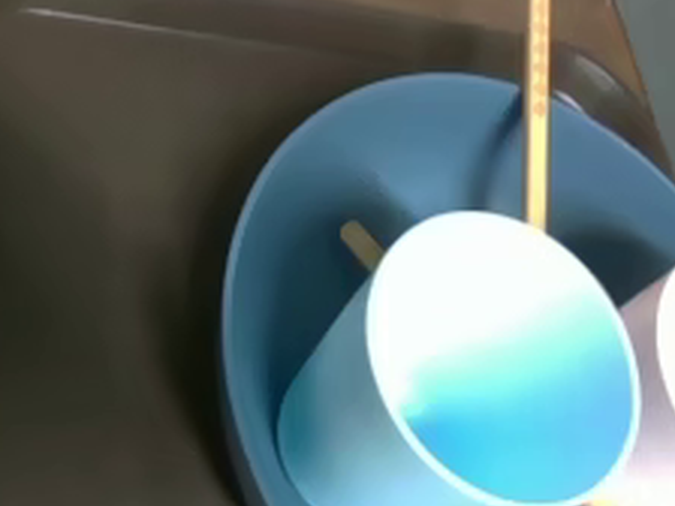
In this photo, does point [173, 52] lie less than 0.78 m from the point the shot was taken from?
Yes
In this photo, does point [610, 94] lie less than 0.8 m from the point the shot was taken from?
Yes
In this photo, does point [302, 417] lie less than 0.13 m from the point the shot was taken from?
No
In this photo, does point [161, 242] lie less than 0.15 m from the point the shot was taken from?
No
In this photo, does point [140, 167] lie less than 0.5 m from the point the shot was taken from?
Yes
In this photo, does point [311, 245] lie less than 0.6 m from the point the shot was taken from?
Yes
